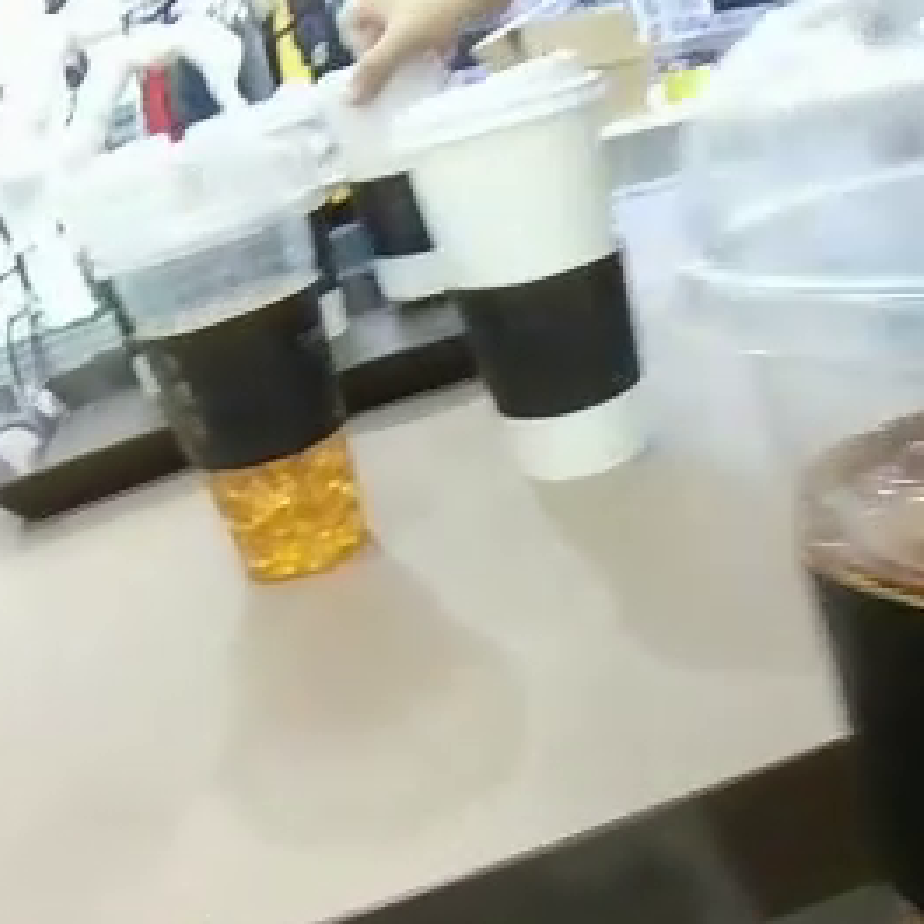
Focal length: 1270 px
**Estimate the cup near (509, 162)'s real width, not how big it looks in the image.**
About 69 mm

**From this vantage point, how far off is the cup near (509, 162)?**
About 464 mm

